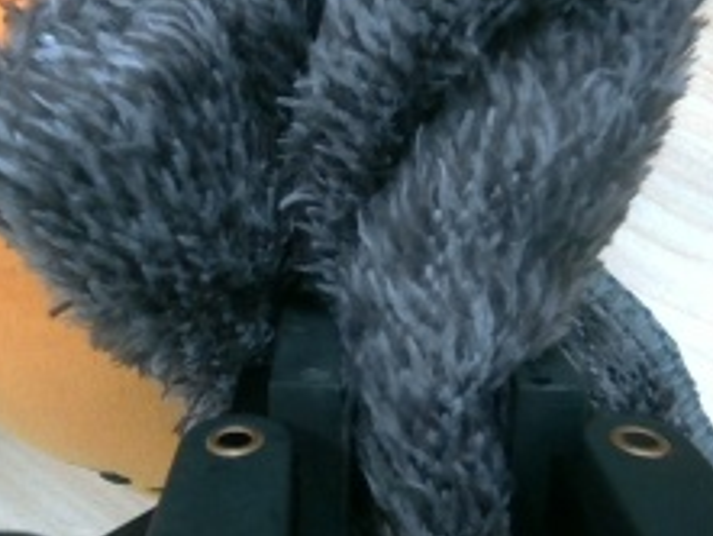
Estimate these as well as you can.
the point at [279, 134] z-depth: 8.2 cm
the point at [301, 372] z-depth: 7.6 cm
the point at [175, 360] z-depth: 8.4 cm
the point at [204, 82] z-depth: 7.5 cm
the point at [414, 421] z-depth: 7.5 cm
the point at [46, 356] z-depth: 9.1 cm
